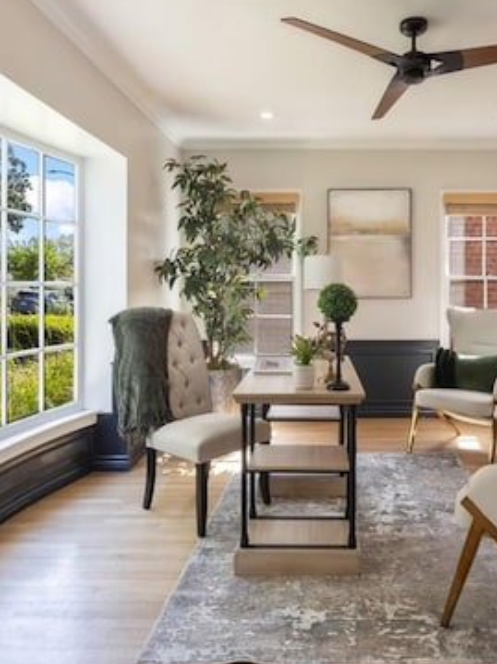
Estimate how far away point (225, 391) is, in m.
4.023
